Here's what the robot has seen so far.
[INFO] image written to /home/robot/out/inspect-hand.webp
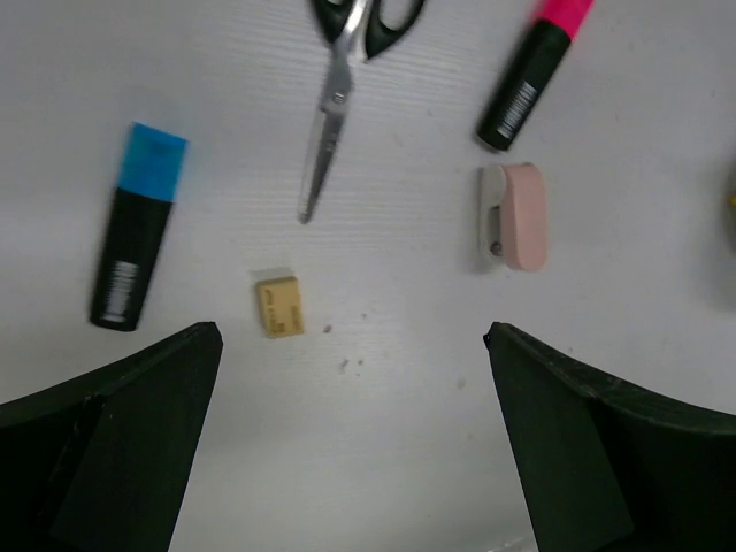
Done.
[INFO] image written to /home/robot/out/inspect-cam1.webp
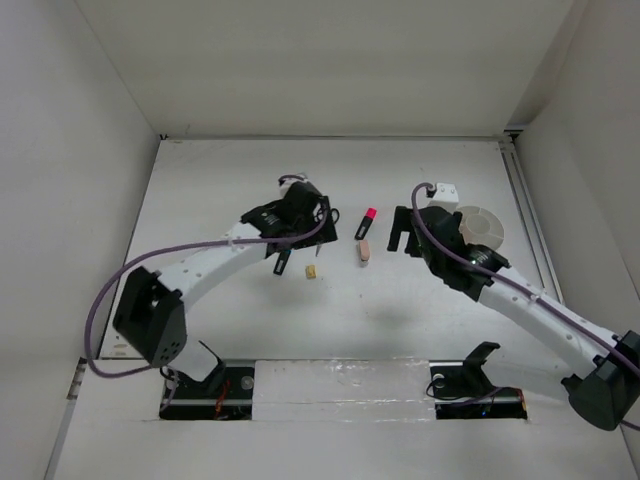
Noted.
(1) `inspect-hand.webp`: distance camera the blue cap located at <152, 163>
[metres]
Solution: 0.214 metres
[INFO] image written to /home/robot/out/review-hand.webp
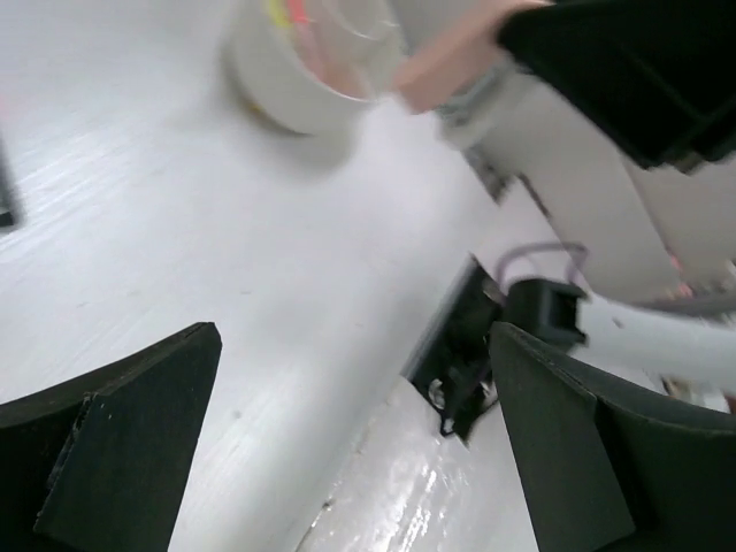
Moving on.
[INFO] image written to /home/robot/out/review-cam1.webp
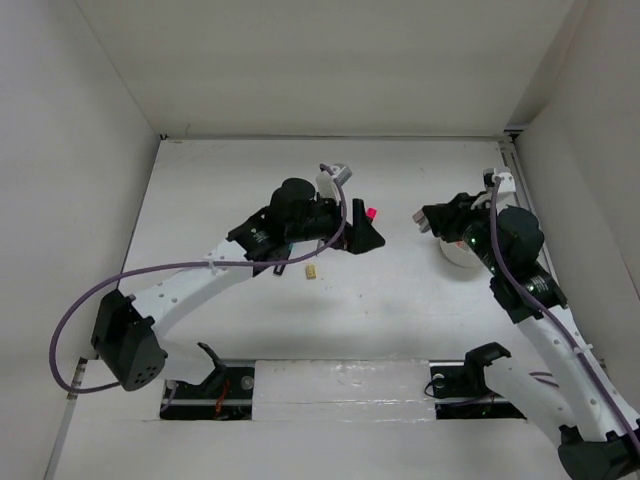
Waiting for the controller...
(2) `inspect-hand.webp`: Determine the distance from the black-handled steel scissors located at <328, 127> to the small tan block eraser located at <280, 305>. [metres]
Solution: 0.103 metres
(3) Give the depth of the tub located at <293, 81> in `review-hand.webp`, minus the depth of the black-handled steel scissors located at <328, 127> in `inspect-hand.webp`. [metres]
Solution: 0.120 metres
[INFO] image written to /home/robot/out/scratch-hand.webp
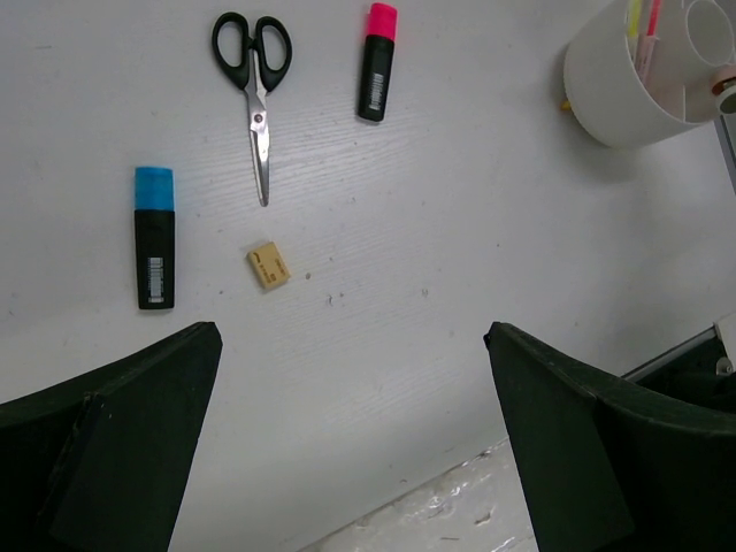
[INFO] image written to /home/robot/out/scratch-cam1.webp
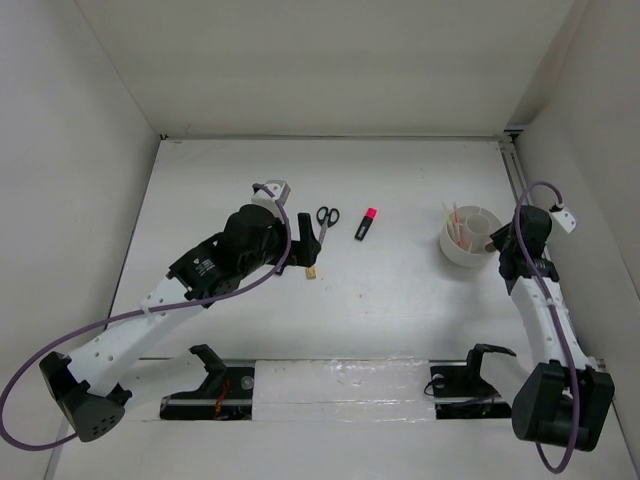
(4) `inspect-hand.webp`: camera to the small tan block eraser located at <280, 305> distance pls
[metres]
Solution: 0.255 metres
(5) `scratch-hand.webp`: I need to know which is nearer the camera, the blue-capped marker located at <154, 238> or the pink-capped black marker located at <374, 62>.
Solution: the blue-capped marker
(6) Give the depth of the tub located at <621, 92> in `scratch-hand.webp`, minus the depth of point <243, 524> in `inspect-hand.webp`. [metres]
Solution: 0.116 metres
